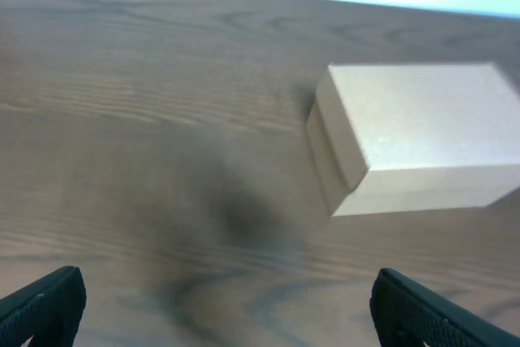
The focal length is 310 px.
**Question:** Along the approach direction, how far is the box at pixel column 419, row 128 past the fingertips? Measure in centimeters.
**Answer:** Around 20.6 cm

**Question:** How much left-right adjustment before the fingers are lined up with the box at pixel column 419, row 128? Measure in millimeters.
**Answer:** Right 179 mm

